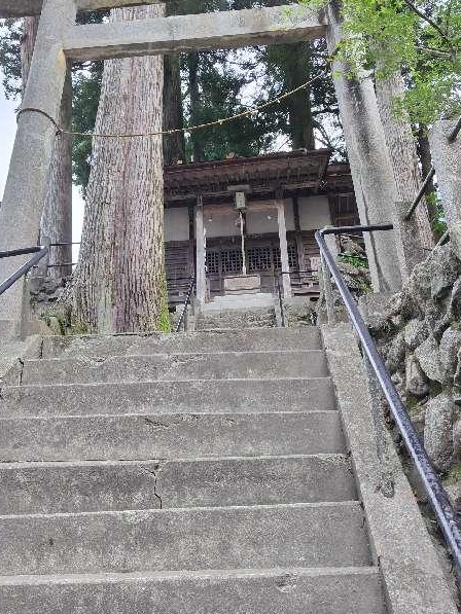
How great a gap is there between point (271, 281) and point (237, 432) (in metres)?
11.4

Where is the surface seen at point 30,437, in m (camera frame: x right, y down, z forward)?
(-1.07, 0.70, 2.85)

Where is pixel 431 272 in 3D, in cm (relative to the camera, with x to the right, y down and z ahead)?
(109, -19, 289)

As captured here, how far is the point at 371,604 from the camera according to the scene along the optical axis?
1883mm

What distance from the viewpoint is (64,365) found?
3607 millimetres

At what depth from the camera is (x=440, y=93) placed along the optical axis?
3.51 meters

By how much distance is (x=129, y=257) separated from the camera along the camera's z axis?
20.0 ft

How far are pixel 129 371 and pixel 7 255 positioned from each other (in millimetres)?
1548

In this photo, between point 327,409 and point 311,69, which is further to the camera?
point 311,69

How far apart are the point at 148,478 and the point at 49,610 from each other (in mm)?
689

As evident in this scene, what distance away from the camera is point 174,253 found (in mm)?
14910

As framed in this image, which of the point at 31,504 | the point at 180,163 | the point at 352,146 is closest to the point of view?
the point at 31,504

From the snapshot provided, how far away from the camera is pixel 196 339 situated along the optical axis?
3848 millimetres

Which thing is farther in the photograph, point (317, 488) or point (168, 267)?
point (168, 267)

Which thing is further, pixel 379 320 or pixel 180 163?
pixel 180 163

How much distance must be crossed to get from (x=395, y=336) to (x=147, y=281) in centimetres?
330

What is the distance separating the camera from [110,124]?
686 centimetres

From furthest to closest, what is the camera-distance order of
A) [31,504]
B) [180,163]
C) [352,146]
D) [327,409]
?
[180,163] > [352,146] > [327,409] > [31,504]

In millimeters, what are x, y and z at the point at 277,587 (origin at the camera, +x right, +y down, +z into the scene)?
(166, 999, 1928)

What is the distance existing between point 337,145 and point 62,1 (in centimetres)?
1135

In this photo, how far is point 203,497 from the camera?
2.44 m

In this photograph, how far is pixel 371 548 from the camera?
6.83ft

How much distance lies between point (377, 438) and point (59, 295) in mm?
9675
